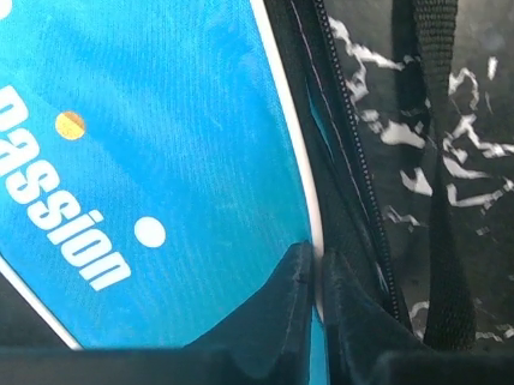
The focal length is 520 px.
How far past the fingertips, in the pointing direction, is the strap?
9 mm
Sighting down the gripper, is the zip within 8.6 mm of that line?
no
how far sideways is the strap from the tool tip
right: 49 mm
